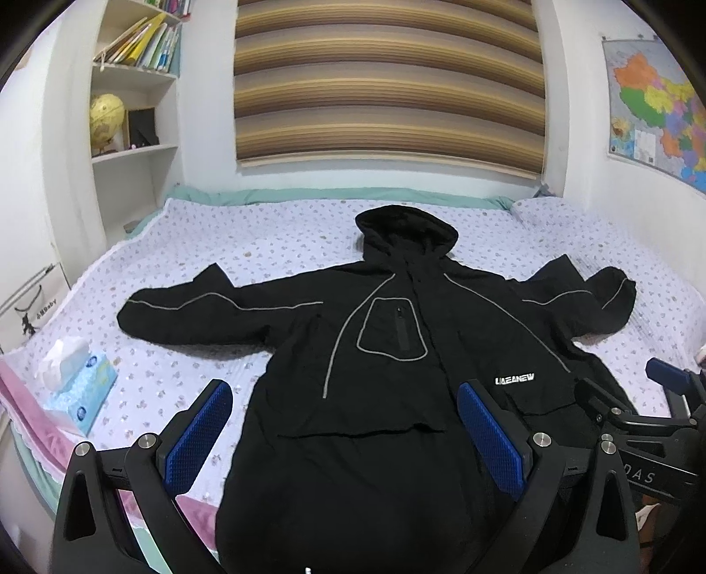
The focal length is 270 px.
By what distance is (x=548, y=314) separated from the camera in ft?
1.41

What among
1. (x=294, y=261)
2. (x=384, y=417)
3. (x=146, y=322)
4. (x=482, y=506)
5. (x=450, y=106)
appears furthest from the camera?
(x=450, y=106)

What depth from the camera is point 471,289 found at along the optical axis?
556 millimetres

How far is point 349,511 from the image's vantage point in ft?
0.61

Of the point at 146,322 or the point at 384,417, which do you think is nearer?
the point at 384,417

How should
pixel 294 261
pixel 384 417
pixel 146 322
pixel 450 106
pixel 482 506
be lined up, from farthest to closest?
pixel 450 106, pixel 294 261, pixel 146 322, pixel 384 417, pixel 482 506

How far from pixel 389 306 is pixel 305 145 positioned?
2.740 feet

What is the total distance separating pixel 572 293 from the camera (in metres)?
0.43

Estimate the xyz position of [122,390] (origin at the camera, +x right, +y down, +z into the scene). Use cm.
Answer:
(-35.1, 14.1, 30.3)

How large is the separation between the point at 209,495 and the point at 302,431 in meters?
0.14

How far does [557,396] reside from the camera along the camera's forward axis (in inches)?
11.30

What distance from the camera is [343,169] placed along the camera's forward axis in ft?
3.48

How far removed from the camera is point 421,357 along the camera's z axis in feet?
1.26

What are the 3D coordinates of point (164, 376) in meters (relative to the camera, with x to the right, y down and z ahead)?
(-0.287, 0.121, 0.349)

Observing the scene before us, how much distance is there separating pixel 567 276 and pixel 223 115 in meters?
1.36

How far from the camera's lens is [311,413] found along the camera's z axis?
0.29 metres

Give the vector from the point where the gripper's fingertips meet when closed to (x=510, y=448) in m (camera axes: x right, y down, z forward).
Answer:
(0.049, 0.009, -0.069)

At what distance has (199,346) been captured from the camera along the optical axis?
417mm

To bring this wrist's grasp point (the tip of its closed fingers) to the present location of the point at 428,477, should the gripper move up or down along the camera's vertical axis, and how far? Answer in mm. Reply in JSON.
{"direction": "down", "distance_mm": 138}

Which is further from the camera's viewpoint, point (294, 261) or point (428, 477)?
point (294, 261)

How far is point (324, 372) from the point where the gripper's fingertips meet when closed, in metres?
0.23

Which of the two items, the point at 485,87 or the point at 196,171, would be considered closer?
the point at 485,87

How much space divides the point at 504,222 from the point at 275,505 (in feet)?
3.69

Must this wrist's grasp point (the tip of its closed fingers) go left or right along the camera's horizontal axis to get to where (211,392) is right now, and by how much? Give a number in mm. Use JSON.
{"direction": "left", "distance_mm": 53}

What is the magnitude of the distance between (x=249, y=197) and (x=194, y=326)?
819 millimetres

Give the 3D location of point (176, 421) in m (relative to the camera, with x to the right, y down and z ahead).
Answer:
(-0.058, 0.041, 0.074)

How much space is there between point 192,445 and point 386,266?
0.57m
